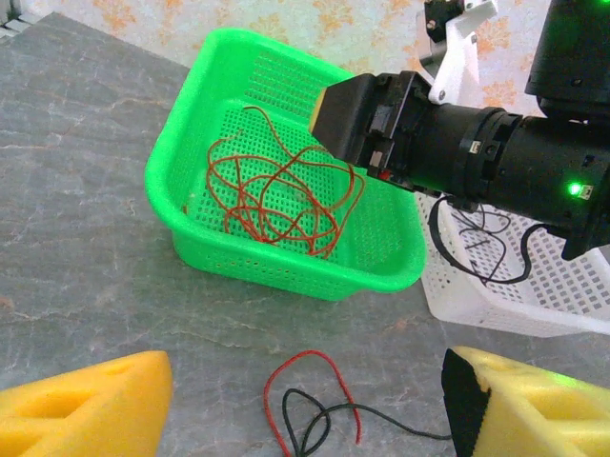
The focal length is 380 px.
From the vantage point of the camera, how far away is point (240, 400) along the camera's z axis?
0.309 meters

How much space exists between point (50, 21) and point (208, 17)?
0.711ft

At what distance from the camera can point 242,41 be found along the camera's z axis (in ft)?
1.646

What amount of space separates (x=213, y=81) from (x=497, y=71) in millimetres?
414

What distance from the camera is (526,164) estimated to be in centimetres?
19.6

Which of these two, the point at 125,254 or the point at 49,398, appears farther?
the point at 125,254

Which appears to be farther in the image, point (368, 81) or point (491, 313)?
point (491, 313)

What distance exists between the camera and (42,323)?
287mm

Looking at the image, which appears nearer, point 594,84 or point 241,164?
point 594,84

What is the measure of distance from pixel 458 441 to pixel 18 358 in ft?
0.998

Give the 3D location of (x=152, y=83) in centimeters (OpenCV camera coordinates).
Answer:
(-20.7, -20.4, 52.0)

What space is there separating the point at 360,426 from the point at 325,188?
0.965ft

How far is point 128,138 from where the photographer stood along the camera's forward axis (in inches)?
17.26

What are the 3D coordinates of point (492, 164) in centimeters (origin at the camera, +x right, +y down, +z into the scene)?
(10.9, -3.7, 21.1)

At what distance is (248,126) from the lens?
1.750 ft

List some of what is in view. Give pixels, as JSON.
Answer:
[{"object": "tangled cables", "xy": [315, 419]}]

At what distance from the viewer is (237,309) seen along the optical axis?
0.358 m

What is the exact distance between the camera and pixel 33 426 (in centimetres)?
6.1
